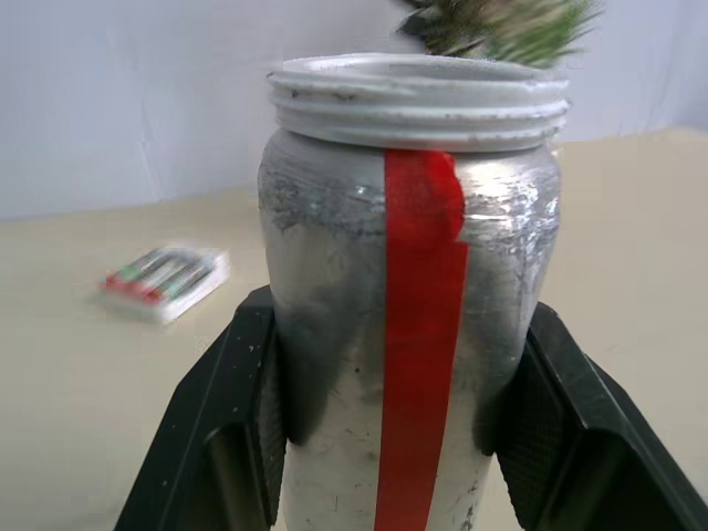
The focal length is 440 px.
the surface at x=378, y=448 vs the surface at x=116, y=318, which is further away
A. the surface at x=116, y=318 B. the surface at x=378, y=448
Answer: A
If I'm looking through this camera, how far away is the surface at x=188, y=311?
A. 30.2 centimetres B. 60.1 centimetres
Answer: A
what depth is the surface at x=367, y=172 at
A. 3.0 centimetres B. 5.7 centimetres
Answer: B
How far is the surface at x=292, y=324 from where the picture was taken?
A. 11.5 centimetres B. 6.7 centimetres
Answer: B
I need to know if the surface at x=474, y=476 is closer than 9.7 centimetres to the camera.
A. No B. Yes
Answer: B
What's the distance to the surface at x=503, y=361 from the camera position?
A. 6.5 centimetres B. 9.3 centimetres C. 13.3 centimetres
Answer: A
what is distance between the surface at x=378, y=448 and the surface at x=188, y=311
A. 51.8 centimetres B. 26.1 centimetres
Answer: B
